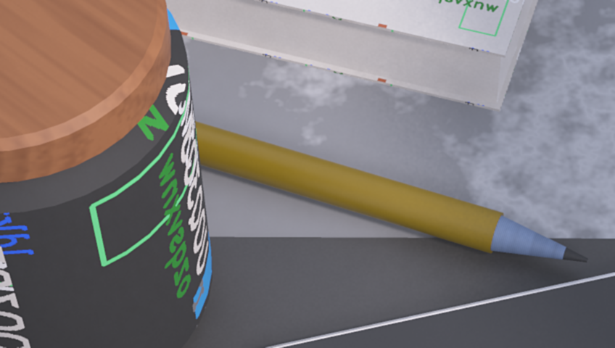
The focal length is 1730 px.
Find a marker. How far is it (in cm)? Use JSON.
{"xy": [372, 195], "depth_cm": 48.6}
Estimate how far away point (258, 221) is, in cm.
49.6
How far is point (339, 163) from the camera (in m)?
0.508
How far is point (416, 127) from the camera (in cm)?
51.5
